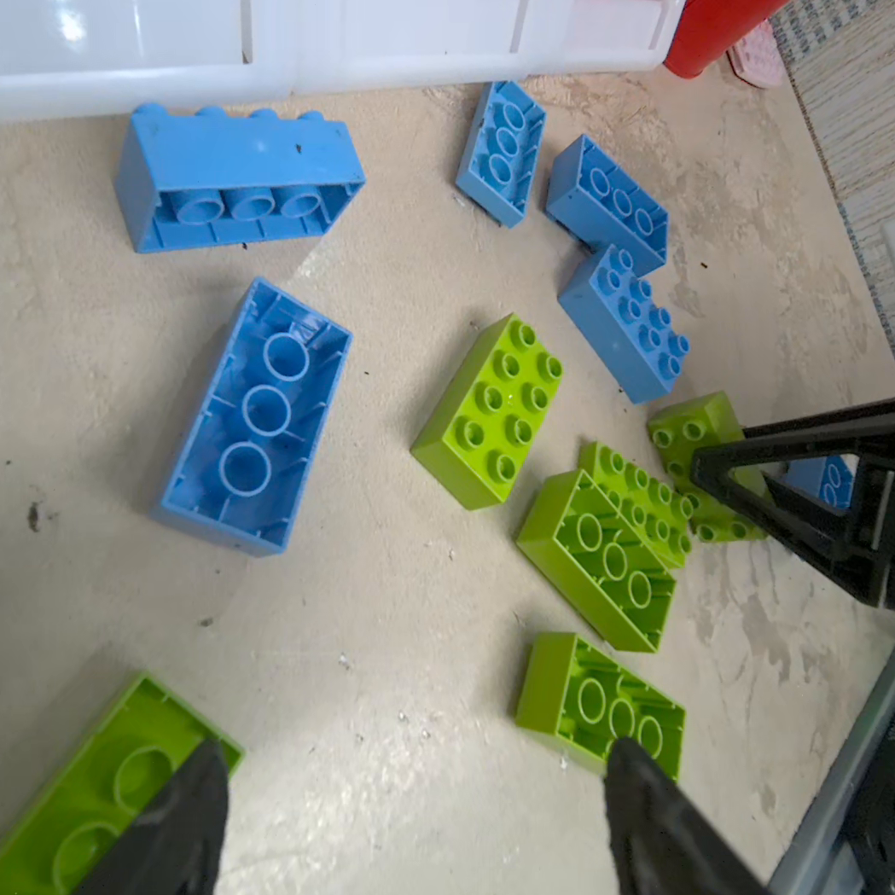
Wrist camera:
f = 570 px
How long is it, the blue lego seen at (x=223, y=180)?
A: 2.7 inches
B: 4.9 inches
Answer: A
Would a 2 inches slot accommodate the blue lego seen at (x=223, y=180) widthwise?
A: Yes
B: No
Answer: A
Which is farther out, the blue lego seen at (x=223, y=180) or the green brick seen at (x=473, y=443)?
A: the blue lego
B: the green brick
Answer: B
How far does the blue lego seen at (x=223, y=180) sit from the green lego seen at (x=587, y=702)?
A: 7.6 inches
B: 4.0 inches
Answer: A
